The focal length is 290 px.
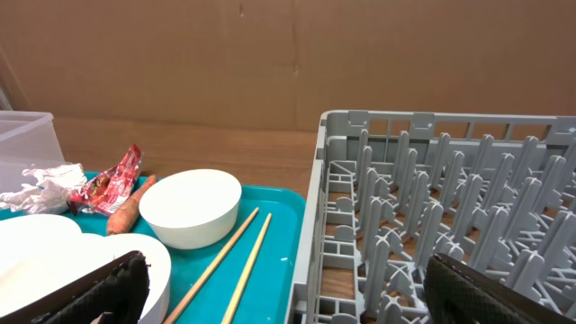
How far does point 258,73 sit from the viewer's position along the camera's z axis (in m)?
0.599

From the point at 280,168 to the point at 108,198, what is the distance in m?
0.262

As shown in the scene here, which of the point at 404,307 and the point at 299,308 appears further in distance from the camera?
the point at 404,307

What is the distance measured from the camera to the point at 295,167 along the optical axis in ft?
1.648

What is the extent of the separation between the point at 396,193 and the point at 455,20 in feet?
1.030

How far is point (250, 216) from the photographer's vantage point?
1.249ft

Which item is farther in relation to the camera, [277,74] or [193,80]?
[193,80]

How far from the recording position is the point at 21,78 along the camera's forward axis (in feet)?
2.506

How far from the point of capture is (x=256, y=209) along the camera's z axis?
0.394 metres

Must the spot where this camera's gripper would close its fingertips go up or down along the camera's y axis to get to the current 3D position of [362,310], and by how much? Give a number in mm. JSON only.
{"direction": "down", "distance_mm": 94}

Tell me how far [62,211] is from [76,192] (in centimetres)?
3.4

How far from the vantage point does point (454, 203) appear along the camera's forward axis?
1.259 feet

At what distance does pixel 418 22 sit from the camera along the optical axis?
0.496m

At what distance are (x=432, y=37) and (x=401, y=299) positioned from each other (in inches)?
17.30

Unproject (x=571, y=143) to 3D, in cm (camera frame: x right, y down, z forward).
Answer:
(39.9, -2.4, 40.4)

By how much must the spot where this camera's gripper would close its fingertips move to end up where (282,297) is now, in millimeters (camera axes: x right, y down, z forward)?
(-3, 96, 184)

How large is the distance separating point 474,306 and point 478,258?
0.839 feet

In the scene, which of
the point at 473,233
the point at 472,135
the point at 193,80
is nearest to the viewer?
the point at 473,233

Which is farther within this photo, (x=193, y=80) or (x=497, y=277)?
(x=193, y=80)

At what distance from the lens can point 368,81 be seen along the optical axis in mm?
560

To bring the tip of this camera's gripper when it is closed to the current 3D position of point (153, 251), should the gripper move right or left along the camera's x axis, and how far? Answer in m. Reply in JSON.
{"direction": "left", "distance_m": 0.125}

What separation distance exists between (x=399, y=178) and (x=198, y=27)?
475 mm

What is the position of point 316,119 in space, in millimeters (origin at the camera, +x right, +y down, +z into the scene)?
(65, -88, 620)

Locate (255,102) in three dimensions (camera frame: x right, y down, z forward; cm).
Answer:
(-6.5, -12.7, 63.2)

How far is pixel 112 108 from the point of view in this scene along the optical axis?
735mm

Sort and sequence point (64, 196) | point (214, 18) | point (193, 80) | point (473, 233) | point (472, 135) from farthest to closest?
point (193, 80)
point (214, 18)
point (472, 135)
point (64, 196)
point (473, 233)

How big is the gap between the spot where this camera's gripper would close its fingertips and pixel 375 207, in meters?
0.184
